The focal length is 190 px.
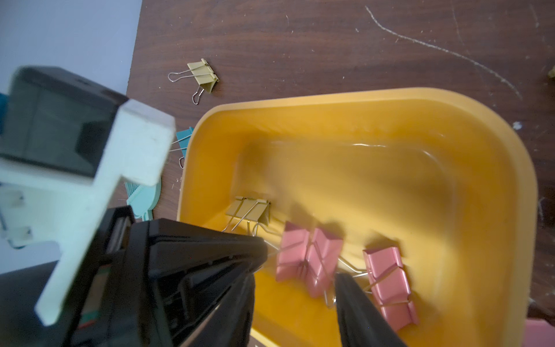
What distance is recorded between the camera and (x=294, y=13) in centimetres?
23.5

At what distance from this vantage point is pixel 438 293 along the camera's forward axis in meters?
0.140

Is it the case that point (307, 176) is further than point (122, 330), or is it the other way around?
point (307, 176)

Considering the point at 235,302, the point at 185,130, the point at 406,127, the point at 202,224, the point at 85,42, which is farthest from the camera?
the point at 85,42

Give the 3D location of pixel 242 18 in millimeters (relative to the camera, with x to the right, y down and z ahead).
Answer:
(-62, -212, 283)

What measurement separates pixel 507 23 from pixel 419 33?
2.11 inches

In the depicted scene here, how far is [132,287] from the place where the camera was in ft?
0.283

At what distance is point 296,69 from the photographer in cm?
22.6

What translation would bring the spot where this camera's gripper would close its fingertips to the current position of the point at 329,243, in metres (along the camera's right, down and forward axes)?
(0.038, 0.005, 0.074)

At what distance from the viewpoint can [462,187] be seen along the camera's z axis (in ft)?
0.448

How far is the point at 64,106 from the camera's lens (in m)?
0.069

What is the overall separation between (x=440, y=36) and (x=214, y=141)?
224 mm

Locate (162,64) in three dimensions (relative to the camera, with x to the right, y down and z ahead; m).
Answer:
(-0.248, -0.209, 0.395)

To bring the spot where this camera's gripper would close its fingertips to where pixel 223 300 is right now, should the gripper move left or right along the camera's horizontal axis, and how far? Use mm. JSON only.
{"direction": "left", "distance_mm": 24}

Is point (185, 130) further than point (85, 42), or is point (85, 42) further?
point (85, 42)

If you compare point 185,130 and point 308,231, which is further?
point 185,130

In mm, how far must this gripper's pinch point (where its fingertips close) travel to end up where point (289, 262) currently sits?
96

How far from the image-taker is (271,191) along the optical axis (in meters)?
0.224

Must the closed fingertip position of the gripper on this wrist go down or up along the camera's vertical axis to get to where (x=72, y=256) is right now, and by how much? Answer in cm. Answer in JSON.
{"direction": "up", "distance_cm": 1.9}

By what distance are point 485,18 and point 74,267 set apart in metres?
0.285

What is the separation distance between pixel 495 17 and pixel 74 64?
672 mm

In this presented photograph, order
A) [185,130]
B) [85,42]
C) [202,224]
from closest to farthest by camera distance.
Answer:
1. [202,224]
2. [185,130]
3. [85,42]

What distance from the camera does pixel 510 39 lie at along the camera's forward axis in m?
0.137

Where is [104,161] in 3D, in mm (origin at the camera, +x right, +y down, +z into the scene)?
(-72, -5, 78)

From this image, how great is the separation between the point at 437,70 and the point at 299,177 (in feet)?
0.473

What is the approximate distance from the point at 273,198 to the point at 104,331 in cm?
16.0

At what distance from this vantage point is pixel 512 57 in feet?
0.444
